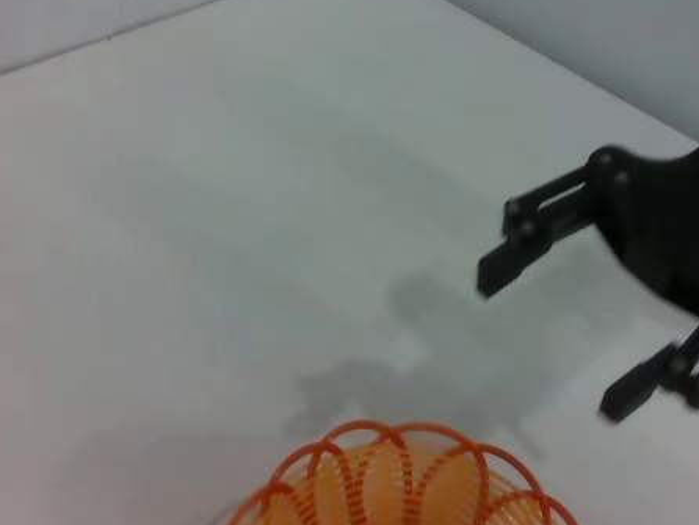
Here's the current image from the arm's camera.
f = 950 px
distance camera to the basket seen at (397, 519): 40 centimetres
camera range to the spot at (546, 137): 77 centimetres
the spot at (577, 477) camera depth: 48 centimetres
camera-to-spot at (524, 155) distance: 73 centimetres
depth to the spot at (284, 160): 60 centimetres
the spot at (66, 74) depth estimate: 58 centimetres
range to the spot at (198, 80): 63 centimetres
